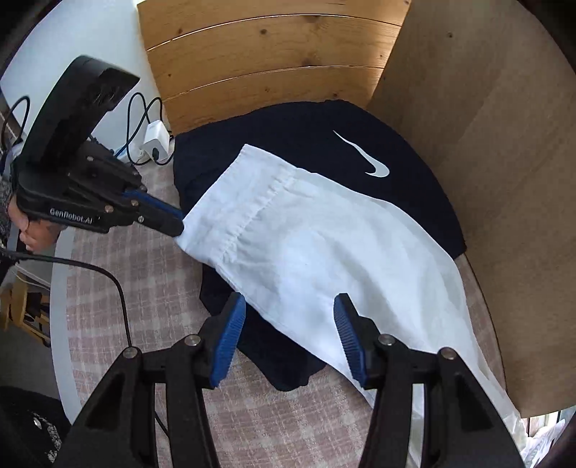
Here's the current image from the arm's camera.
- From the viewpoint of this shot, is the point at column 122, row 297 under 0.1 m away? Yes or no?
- No.
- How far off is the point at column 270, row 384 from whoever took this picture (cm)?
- 14.5 cm.
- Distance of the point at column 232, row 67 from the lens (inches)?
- 8.1 in.
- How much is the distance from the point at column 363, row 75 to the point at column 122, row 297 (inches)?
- 16.8 in.
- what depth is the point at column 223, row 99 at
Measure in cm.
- 23.7 cm.
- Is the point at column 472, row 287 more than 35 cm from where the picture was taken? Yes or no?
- No.
